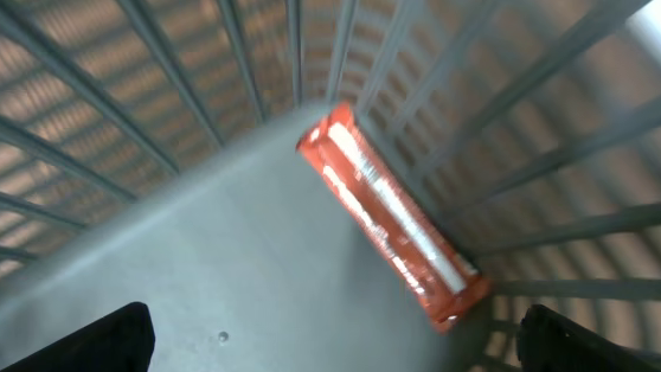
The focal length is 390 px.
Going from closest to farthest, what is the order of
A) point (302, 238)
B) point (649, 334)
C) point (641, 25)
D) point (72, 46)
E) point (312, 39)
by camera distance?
point (641, 25)
point (72, 46)
point (649, 334)
point (312, 39)
point (302, 238)

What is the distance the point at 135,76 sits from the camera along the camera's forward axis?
176mm

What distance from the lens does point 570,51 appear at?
13.6cm

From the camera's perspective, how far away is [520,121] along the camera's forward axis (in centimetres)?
17.3

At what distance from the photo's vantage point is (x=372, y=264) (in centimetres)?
28.7

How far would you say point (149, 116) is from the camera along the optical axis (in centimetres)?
20.7

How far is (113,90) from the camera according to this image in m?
0.175

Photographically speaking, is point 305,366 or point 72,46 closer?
point 72,46

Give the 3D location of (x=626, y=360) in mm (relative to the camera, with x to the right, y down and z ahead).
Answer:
(50, 30, 64)

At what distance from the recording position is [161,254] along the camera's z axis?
27.7 centimetres

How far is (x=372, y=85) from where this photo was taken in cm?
25.6

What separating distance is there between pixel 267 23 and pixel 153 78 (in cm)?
6.3

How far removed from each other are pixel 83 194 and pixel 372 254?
194 mm

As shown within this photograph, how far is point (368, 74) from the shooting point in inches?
9.86

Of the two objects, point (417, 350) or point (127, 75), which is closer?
point (127, 75)

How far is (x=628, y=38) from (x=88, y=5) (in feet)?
0.592

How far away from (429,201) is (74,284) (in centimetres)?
26.0

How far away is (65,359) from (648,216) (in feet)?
0.620

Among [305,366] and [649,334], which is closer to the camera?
[649,334]

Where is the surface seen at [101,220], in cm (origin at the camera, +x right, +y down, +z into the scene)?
(-16.0, 2.4, 26.7)

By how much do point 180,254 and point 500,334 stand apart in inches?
9.12

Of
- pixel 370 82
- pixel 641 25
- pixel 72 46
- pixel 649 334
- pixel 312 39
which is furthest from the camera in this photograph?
pixel 370 82

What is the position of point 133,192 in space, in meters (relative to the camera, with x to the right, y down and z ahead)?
(-0.134, 0.004, 0.262)
